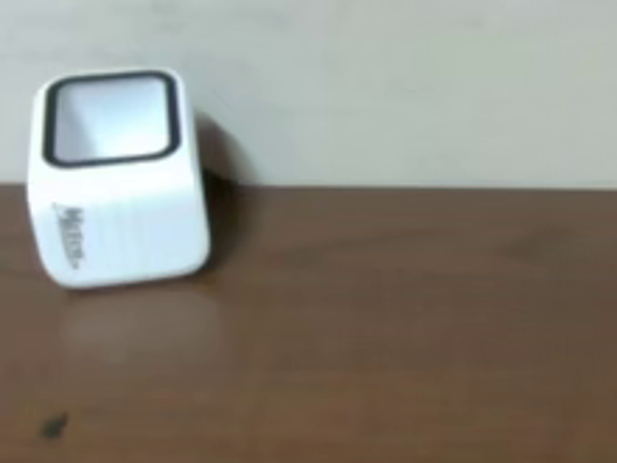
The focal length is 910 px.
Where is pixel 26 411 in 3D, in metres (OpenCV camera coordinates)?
(-0.122, 0.081, 0.431)

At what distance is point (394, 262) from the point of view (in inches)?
20.80

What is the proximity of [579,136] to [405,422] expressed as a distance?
0.893 ft

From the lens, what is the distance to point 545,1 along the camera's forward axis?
548mm

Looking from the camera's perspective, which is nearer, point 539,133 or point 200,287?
point 200,287

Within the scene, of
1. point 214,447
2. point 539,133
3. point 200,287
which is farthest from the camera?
point 539,133

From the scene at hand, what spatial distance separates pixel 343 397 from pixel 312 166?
245 mm

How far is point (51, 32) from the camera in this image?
62.6 cm

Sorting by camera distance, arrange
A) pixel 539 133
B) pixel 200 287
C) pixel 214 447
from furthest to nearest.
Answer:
pixel 539 133
pixel 200 287
pixel 214 447

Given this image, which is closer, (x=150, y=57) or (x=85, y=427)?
(x=85, y=427)

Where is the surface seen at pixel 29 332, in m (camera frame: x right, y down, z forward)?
(-0.137, 0.052, 0.494)

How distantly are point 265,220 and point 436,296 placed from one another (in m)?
0.149

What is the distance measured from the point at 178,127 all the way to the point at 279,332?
0.135 meters

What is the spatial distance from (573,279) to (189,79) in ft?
0.922

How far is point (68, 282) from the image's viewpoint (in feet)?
1.689

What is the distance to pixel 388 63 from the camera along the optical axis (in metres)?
0.586

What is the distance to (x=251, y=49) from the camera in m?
0.602

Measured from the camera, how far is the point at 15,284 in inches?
21.43

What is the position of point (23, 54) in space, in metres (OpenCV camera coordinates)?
(-0.173, -0.109, 0.637)

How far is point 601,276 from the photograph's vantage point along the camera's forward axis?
0.489 metres

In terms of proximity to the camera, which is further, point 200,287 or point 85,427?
point 200,287

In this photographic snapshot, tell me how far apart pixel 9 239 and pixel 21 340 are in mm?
126

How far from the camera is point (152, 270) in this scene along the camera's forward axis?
1.682ft
